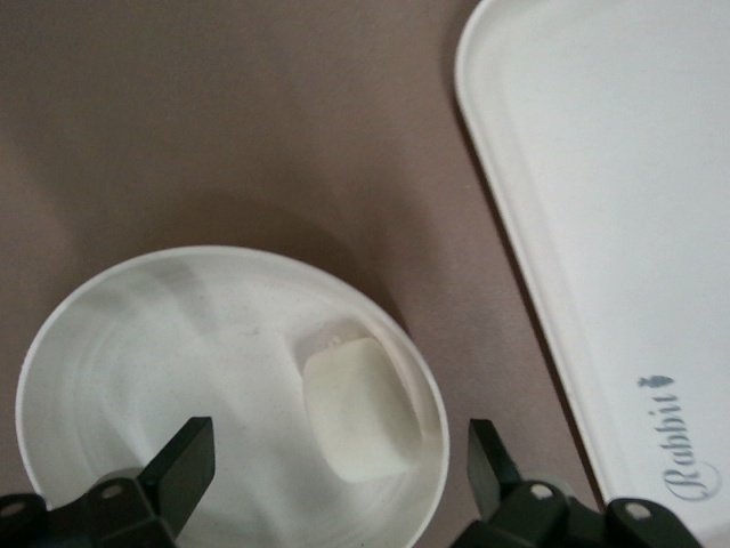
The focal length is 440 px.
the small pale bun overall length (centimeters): 6.7
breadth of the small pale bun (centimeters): 4.8
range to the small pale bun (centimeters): 20.4
